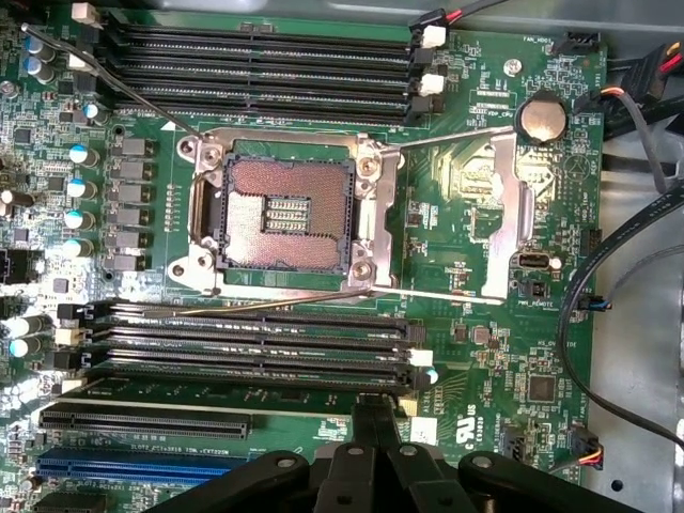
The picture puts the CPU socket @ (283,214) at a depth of 19.0 centimeters.
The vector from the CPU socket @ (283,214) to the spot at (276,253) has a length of 1.8 centimeters.
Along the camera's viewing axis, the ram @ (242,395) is 17.1 centimeters out.
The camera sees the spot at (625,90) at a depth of 17.4 centimeters.
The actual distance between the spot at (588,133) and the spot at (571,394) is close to 12.2 centimeters.
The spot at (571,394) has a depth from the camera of 19.2 centimeters.
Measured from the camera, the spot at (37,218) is 19.1 centimeters away.
